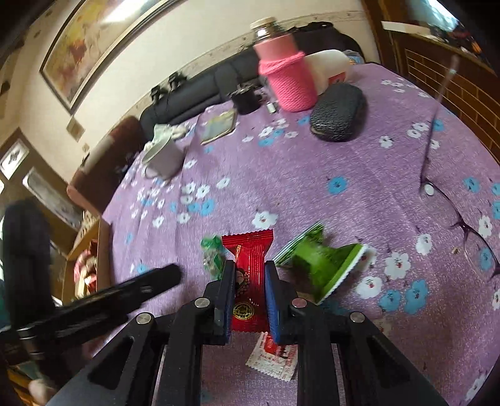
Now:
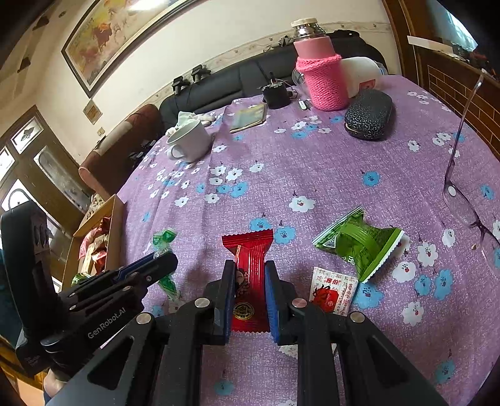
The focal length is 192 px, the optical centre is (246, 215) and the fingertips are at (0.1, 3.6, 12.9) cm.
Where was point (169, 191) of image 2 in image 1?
[147, 211]
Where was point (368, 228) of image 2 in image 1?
[322, 249]
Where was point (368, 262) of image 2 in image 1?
[324, 282]
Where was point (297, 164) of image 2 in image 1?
[261, 175]
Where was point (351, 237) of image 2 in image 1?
[304, 259]
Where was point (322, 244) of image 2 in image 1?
[281, 263]
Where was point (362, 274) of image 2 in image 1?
[318, 295]
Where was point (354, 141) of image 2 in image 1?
[320, 144]
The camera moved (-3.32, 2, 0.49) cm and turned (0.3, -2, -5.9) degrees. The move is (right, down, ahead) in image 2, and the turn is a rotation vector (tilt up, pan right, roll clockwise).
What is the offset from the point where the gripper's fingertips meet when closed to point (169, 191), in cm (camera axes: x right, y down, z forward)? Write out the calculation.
In image 1: (147, 211)
Lens distortion: too large to triangulate
Depth by eye ≈ 33.7 cm
Right of the camera ≈ -14.4 cm
Down from the camera ≈ -4.4 cm
Offset = (right, down, depth) - fingertips = (-14.4, -4.4, 33.7) - (0.1, 3.6, 12.9) = (-14.5, -8.0, 20.8) cm
Between the fingers? no
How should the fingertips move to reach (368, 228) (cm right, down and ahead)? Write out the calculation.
In image 1: (322, 249)
Lens distortion: too large to triangulate
Depth by eye ≈ 11.7 cm
Right of the camera ≈ 8.7 cm
Down from the camera ≈ 1.0 cm
Offset = (right, down, depth) - fingertips = (8.7, 1.0, 11.7) - (0.1, 3.6, 12.9) = (8.6, -2.6, -1.2) cm
Between the fingers? no
